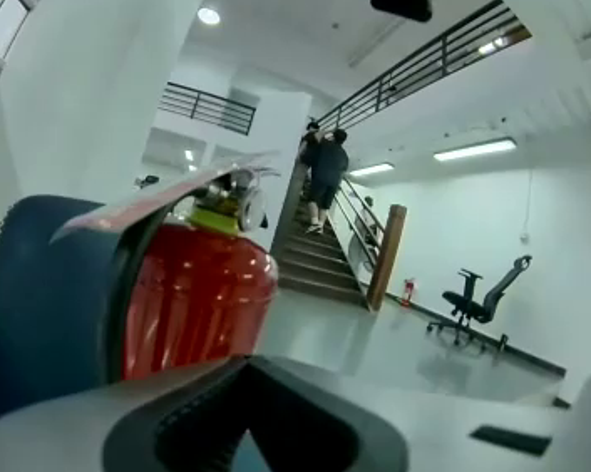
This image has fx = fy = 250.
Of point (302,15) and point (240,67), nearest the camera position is point (302,15).
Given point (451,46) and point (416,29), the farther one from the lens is point (416,29).
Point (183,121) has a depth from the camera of 4.91 metres.
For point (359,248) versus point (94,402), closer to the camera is point (94,402).
